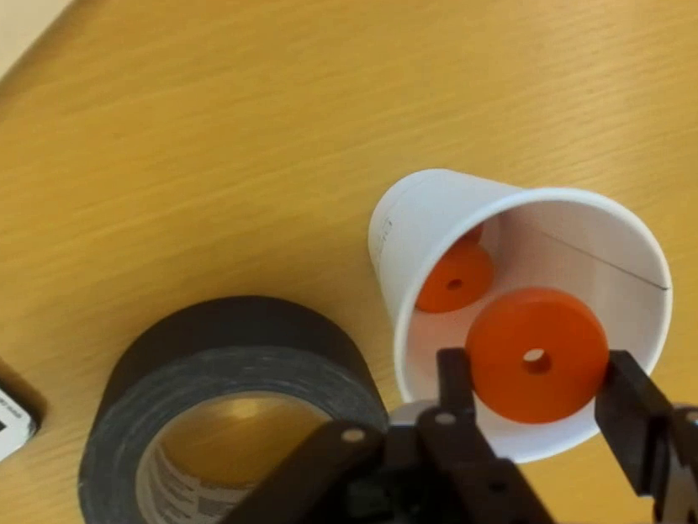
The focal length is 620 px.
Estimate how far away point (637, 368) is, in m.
0.152
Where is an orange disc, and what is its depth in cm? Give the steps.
Location: (535, 338)
Endpoints: (524, 289), (552, 420)
Span in pixels = √((552 - 524)² + (420 - 289)²) = 134 px
Actual span ≈ 3.6 cm
Distance from the camera = focal length · actual span / span in pixels = 620 · 3.6 / 134 = 16.7 cm
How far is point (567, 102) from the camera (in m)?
0.269
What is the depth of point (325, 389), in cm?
23.5
